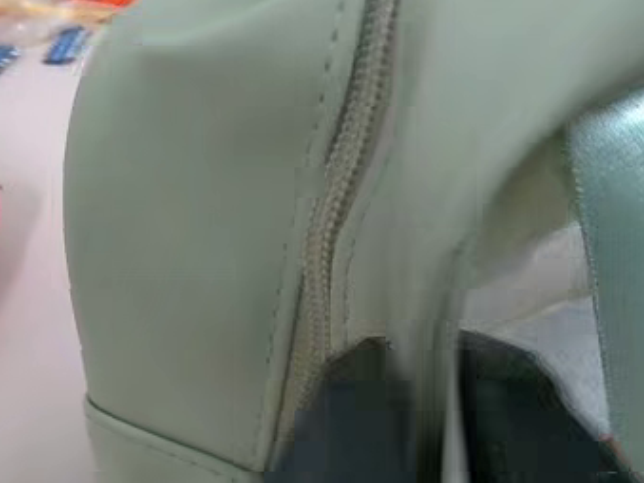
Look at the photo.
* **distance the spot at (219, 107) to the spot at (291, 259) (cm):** 2.5
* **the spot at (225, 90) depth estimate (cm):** 11.6
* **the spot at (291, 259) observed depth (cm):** 11.6
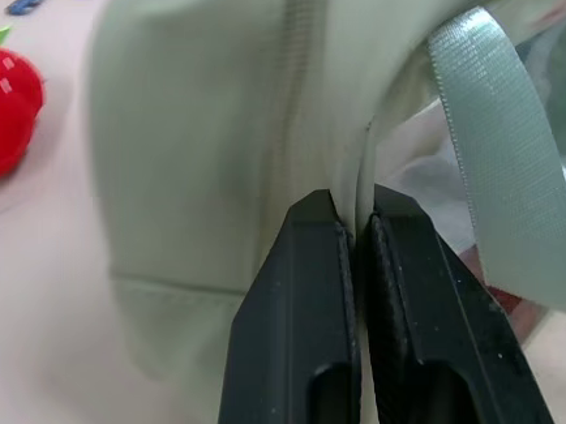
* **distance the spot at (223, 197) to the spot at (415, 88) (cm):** 5.6
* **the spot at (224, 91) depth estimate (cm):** 11.7
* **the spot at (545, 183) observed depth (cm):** 9.6
